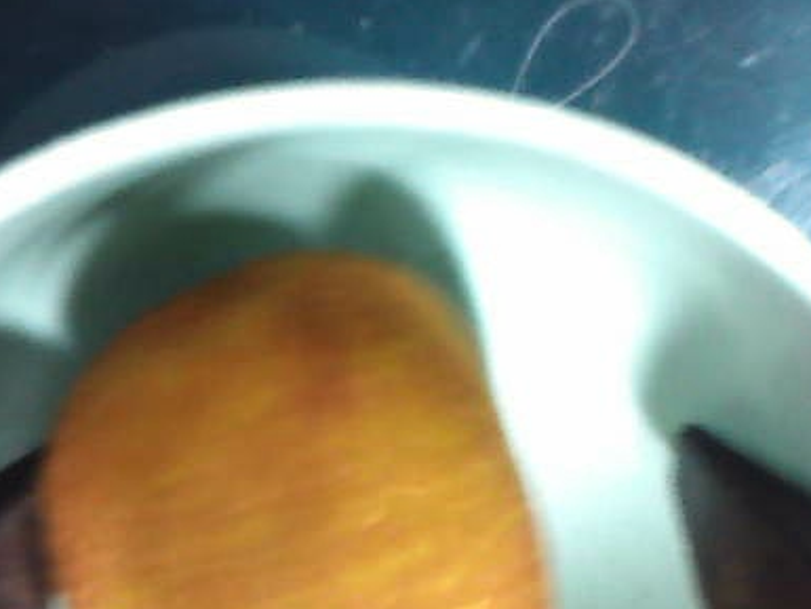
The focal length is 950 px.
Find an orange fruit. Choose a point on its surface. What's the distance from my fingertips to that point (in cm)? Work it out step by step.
Where the fingertips would meet: at (386, 458), depth ≈ 12.3 cm
Orange fruit: at (289, 527), depth ≈ 9.7 cm
Ahead = object depth - fingertip depth = 9.7 - 12.3 = -2.6 cm
Right of the fingertips ≈ -1.0 cm
Down from the fingertips ≈ 0.1 cm
Straight-line distance = √(ahead² + right² + down²) = √((-2.6)² + (-1.0)² + 0.1²) = 2.8 cm
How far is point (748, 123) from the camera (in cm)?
16.0
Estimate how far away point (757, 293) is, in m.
0.12
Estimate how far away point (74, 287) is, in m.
0.12
